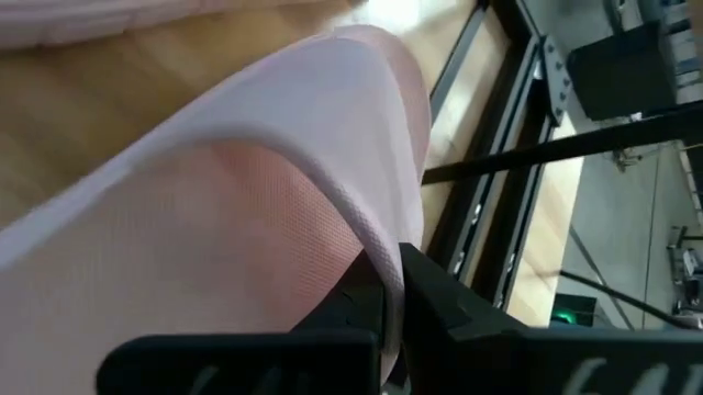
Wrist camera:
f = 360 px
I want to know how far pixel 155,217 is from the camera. 128 millimetres
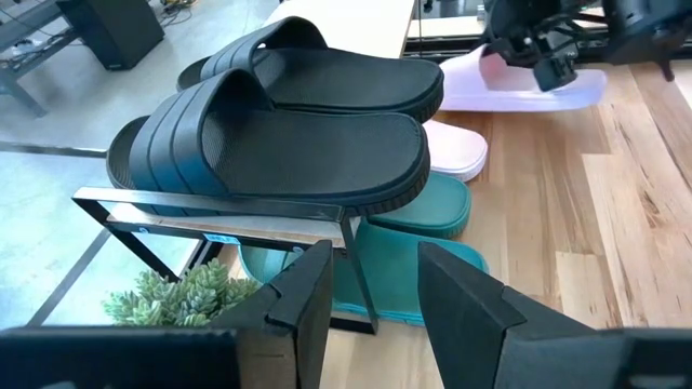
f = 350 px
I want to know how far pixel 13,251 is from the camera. 1983 millimetres
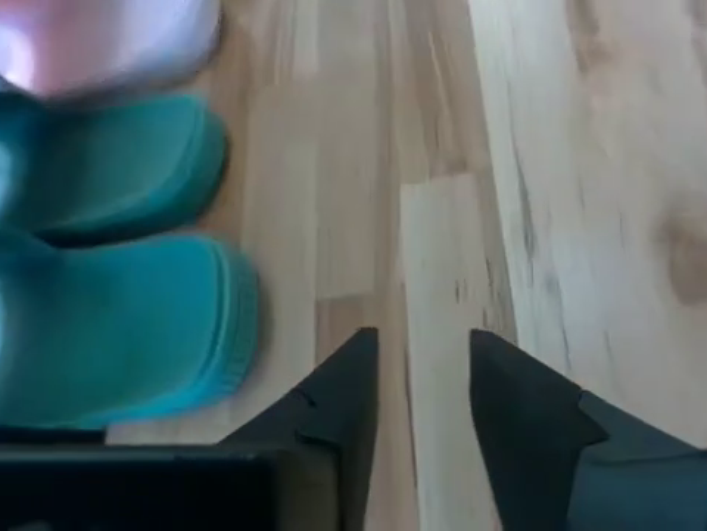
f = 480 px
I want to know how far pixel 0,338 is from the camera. 228 millimetres
